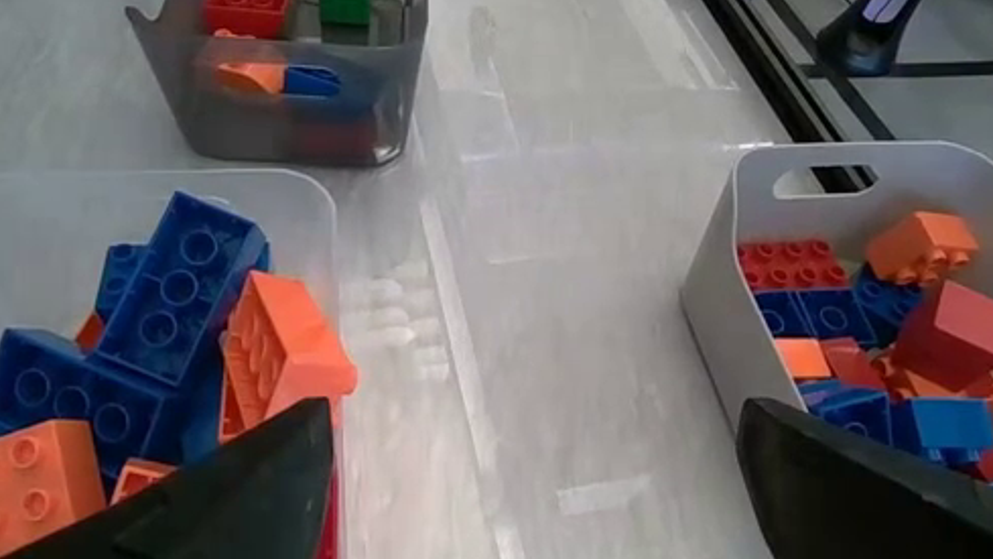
Prompt: If objects are stored in an array ordered by image column, with index 0 at the left, which gets the last index: the red block near x=961, y=326 or the orange block near x=27, y=474?
Options: the red block | the orange block
Response: the red block

Prompt: Suppose I rotate this shot 90° counterclockwise to make it portrait. Will the blue block near x=208, y=242 sit higher or lower in the frame than the orange block near x=27, y=474?
Options: higher | lower
Response: higher

Prompt: If someone behind the camera can't find the red block near x=961, y=326, should I say check to the left or right of the blue block near x=208, y=242?
Options: right | left
Response: right

